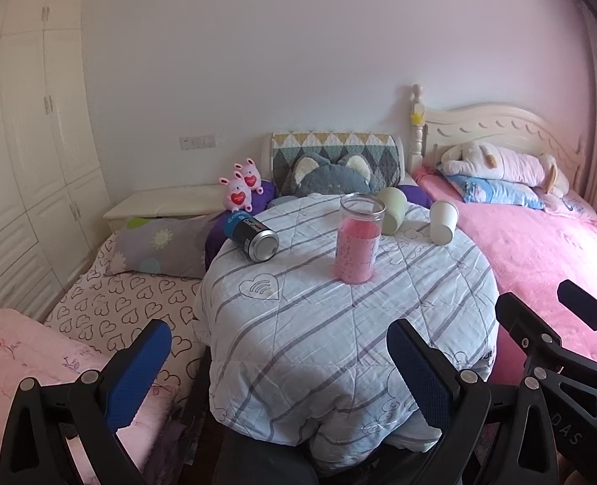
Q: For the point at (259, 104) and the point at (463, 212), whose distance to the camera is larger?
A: The point at (259, 104).
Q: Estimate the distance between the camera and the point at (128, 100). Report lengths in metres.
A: Around 1.34 meters.
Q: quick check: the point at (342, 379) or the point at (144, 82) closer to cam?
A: The point at (342, 379) sits closer.
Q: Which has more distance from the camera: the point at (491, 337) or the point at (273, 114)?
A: Looks like the point at (273, 114).
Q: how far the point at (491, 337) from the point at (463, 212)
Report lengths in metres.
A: Roughly 0.84 meters in a straight line.
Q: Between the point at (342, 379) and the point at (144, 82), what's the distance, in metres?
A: Approximately 1.92 meters.
